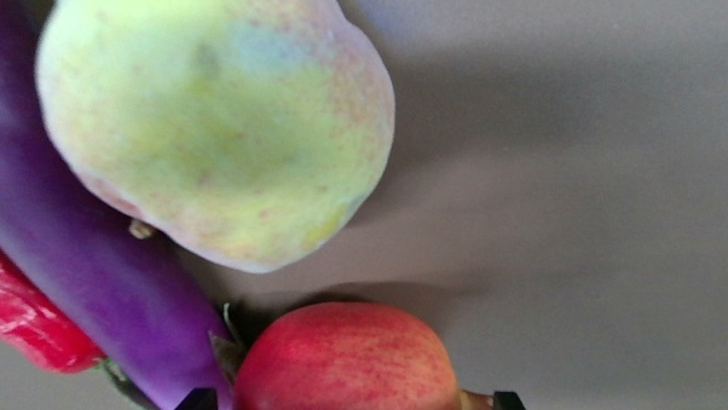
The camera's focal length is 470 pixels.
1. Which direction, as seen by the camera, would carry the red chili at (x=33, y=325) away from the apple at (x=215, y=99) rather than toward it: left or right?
left
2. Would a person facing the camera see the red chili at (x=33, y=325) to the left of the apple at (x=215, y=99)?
no
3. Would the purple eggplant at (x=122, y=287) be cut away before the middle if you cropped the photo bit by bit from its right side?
no
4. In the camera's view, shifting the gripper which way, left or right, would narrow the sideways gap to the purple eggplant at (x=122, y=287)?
left
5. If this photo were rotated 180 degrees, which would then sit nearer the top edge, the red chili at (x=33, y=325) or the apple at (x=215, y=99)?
the red chili
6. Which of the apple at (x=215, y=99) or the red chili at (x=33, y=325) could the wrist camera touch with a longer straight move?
the red chili
